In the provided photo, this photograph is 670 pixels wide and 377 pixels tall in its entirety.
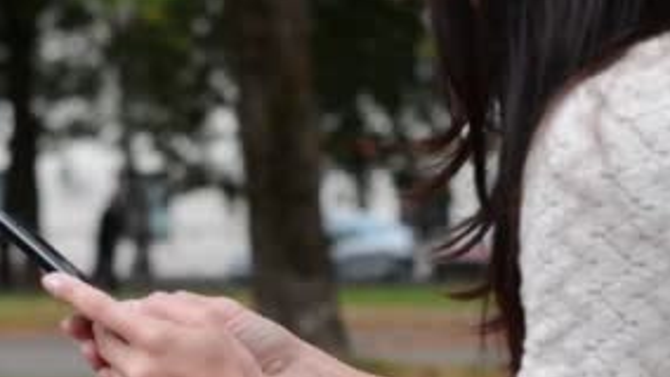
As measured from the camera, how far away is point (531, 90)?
6.26ft

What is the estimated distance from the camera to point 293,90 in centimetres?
1195

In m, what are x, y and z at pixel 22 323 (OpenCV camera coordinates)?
(-3.29, 1.43, 21.40)

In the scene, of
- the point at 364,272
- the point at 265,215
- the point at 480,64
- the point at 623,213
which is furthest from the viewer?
the point at 364,272

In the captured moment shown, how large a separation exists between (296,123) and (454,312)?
12.4m

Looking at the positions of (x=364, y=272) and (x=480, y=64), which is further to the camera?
(x=364, y=272)

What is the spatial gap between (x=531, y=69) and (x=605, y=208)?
0.20 metres

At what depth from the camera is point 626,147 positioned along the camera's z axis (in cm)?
175

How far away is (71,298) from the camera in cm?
210

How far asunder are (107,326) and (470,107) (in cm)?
44

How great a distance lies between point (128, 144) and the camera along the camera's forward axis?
3476 centimetres

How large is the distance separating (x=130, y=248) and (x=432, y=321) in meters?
30.9

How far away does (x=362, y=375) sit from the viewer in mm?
2727

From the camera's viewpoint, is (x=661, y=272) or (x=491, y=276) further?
(x=491, y=276)

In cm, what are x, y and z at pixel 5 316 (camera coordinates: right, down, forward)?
(-372, 146, 2297)

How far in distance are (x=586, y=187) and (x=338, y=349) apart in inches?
410

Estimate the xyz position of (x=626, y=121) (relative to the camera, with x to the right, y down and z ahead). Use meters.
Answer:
(0.25, -0.06, 1.76)

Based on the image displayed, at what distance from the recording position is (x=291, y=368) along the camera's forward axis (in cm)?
271

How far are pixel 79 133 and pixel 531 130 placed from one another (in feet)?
110

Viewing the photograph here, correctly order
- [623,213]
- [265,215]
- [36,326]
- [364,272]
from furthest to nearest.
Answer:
[364,272]
[36,326]
[265,215]
[623,213]

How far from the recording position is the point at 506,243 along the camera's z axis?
2.09 metres

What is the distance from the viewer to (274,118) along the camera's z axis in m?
11.9

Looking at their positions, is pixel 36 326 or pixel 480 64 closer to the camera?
pixel 480 64
